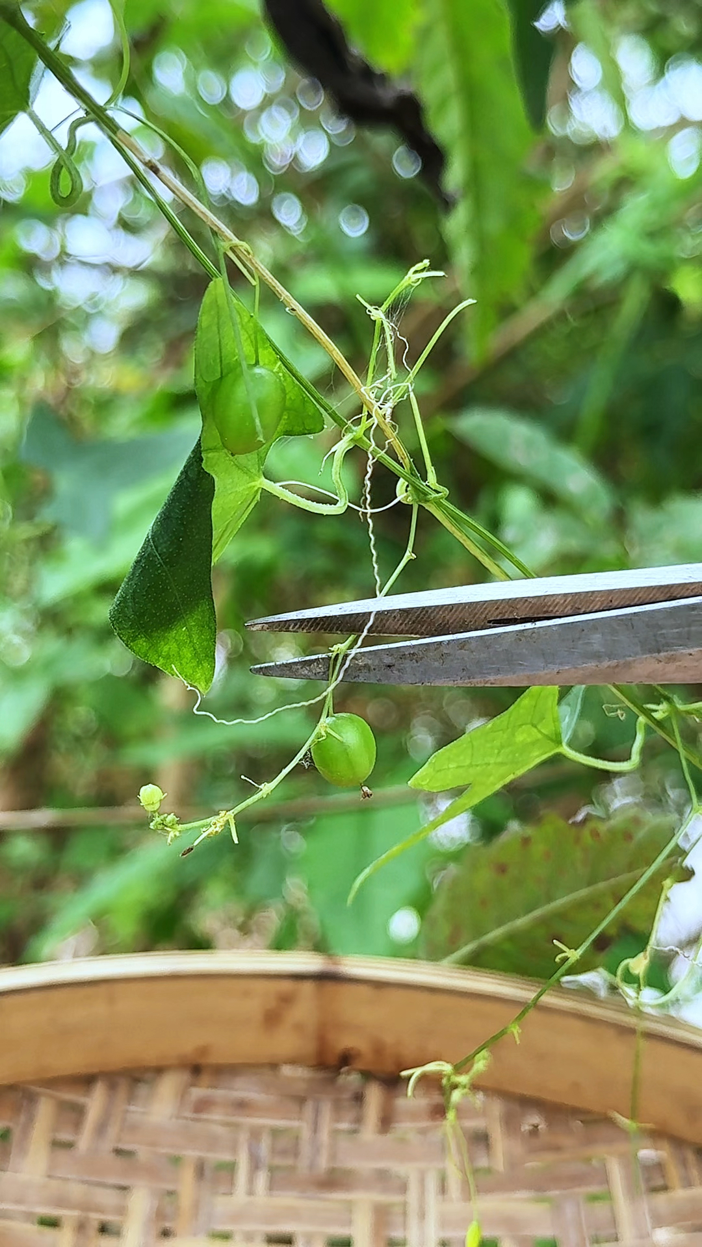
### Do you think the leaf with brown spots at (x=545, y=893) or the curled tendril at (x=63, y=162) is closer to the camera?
the curled tendril

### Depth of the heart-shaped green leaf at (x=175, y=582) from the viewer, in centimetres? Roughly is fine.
~23 centimetres

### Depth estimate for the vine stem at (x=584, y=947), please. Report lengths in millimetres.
~270 millimetres

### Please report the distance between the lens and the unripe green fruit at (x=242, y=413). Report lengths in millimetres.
~217 millimetres

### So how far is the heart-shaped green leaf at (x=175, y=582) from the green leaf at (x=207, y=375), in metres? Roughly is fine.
~0.03 metres

